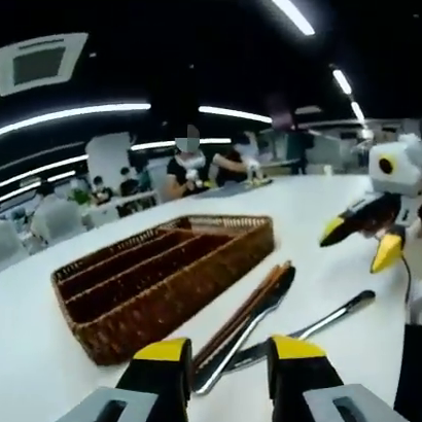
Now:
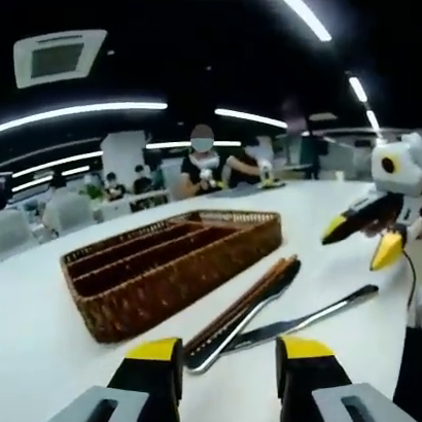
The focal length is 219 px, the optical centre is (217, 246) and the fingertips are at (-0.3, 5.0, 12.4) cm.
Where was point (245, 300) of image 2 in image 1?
[243, 313]
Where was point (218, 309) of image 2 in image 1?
[217, 322]
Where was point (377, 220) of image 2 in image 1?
[375, 221]
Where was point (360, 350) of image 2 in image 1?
[360, 359]
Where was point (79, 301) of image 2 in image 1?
[74, 327]
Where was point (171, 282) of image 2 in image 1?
[166, 300]
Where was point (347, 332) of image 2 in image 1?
[347, 341]
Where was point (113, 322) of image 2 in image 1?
[110, 344]
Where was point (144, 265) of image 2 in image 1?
[137, 280]
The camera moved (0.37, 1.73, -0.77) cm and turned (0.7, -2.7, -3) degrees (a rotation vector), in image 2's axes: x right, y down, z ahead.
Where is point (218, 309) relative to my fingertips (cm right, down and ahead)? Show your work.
Same point in image 1: (217, 322)
Lens distortion: too large to triangulate
Estimated depth ≈ 22.3 cm
Right of the camera ≈ 0.1 cm
Down from the camera ≈ 6.6 cm
From the fingertips = (right, down, depth) - fingertips = (0.1, 6.6, 22.3) - (-0.3, 5.0, 12.4) = (0.4, 1.6, 9.9) cm
Between the fingers? no
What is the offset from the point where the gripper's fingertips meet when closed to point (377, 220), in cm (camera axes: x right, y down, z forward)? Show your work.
Same point in image 1: (375, 221)
Lens distortion: too large to triangulate
Estimated depth ≈ 24.4 cm
Right of the camera ≈ 22.3 cm
Down from the camera ≈ -3.6 cm
From the fingertips = (right, down, depth) - fingertips = (22.3, -3.6, 24.4) - (-0.3, 5.0, 12.4) = (22.6, -8.6, 12.0) cm
Between the fingers? no
